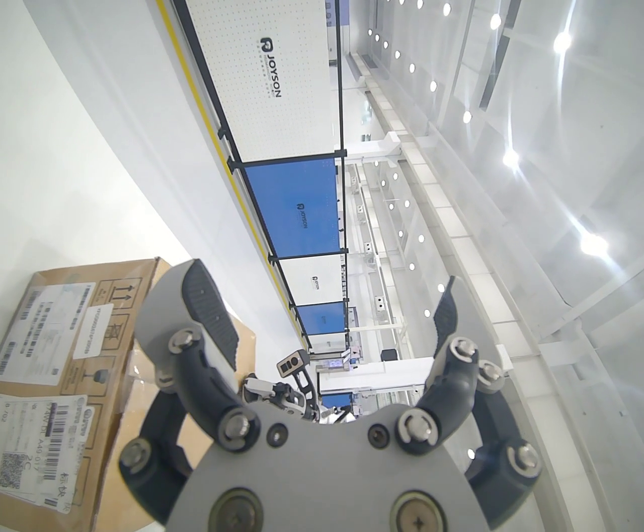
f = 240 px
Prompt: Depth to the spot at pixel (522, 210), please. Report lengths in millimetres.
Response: ~4573 millimetres

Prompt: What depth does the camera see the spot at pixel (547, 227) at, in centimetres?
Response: ~415.7 centimetres

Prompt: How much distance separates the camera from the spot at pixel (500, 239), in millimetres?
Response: ~5104 millimetres

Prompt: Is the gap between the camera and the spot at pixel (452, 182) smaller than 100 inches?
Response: No

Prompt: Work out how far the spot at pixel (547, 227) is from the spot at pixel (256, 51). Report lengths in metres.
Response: ~5.201 metres

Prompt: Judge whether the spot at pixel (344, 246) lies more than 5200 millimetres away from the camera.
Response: No

